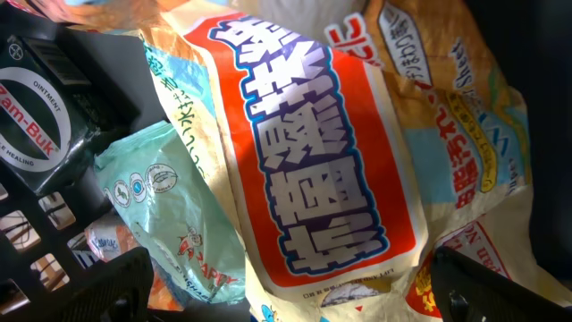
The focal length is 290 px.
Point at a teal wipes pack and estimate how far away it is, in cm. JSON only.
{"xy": [154, 186], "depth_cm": 13.9}
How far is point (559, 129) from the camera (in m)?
0.098
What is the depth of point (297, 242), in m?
0.080
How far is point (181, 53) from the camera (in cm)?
8.6
